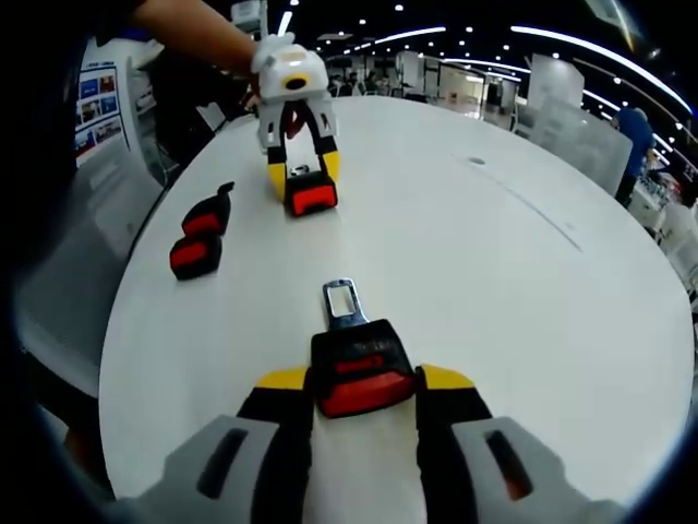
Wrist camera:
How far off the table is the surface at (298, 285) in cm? 0.0 centimeters
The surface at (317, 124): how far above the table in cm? 8.2 centimeters
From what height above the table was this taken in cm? 13.5 centimeters
